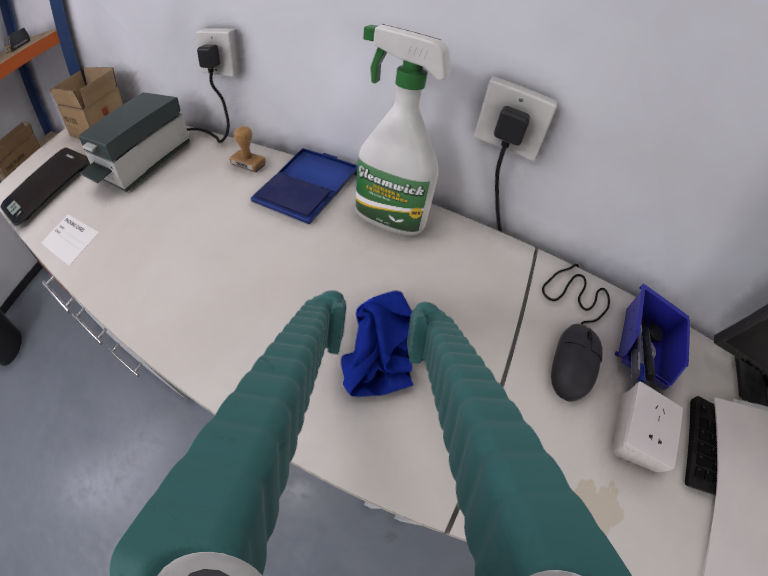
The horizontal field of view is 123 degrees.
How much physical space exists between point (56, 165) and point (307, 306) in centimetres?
77.8

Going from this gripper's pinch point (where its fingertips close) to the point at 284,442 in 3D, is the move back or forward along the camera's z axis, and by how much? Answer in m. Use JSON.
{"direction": "back", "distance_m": 0.203}

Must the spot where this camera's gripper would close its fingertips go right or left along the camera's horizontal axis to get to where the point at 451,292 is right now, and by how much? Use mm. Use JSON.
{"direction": "right", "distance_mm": 91}

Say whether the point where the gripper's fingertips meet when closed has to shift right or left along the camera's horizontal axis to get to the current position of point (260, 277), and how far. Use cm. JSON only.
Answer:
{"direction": "left", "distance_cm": 15.0}

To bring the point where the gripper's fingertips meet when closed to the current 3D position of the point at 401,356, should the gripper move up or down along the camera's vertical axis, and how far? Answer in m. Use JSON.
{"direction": "down", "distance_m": 0.042}

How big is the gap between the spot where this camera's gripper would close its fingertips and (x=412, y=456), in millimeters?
142

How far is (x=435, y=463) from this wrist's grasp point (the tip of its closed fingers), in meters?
0.155

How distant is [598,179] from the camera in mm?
399

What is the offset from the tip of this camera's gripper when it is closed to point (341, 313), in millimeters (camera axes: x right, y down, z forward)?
(-26, -13, -35)

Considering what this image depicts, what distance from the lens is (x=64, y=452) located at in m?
0.818

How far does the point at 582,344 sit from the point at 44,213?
0.931 meters

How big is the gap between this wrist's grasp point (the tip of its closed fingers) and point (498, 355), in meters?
0.179

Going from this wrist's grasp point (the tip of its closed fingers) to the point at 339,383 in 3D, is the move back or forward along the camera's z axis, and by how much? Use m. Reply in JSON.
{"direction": "forward", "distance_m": 0.065}

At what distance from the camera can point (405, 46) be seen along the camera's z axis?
0.304 meters

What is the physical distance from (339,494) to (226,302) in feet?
2.568

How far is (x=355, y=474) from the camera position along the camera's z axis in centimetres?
31.3

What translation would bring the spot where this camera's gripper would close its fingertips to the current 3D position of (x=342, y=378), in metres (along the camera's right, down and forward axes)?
(-0.038, 0.064, 0.069)

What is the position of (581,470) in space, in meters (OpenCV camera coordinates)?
(0.221, 0.205, 0.324)

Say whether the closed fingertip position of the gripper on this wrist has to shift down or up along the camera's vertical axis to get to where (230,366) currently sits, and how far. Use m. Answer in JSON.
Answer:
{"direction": "down", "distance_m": 0.054}

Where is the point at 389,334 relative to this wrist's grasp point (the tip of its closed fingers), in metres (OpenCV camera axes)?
(0.011, 0.016, 0.068)
